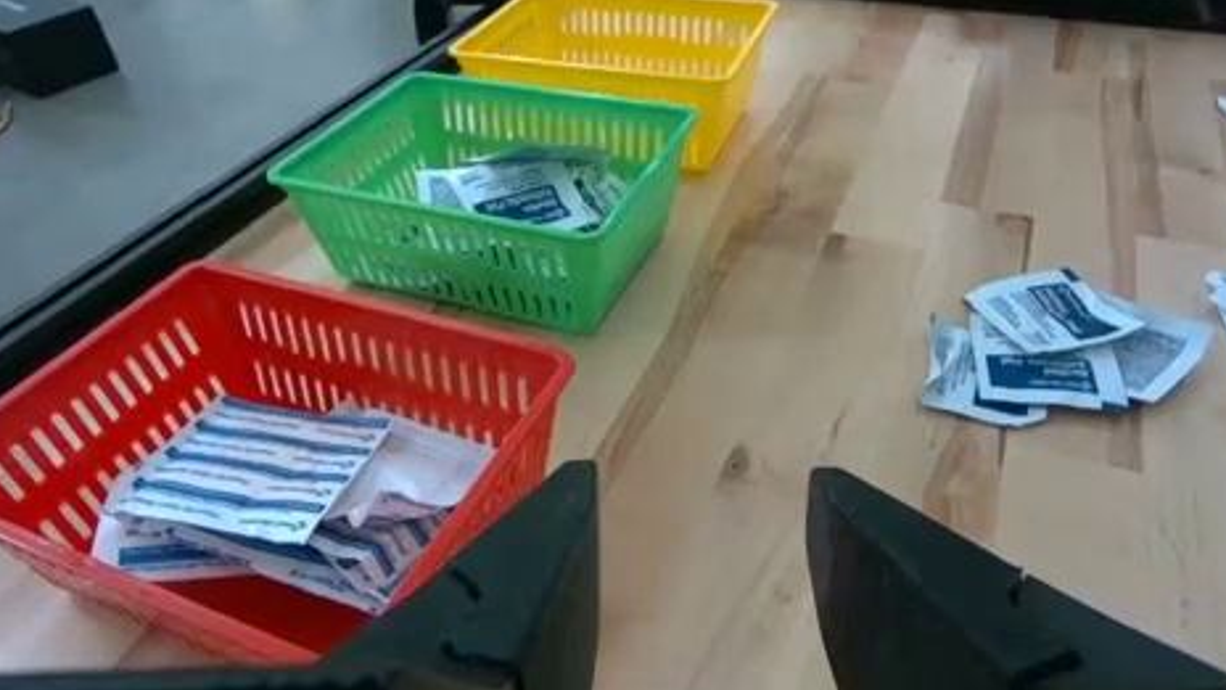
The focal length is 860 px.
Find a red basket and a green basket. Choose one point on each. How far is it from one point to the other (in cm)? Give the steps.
Red basket: pixel (247, 334), depth ≈ 30.2 cm
Green basket: pixel (540, 276), depth ≈ 32.8 cm
Difference in the image plane ≈ 10.4 cm
Depth difference = 32.8 - 30.2 = 2.6 cm
Distance = sqrt(difference in the image plane^2 + depth difference^2) = sqrt(10.4^2 + 2.6^2) = 10.7 cm
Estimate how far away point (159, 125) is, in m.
2.50
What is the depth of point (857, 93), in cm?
51.2
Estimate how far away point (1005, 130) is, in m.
0.47
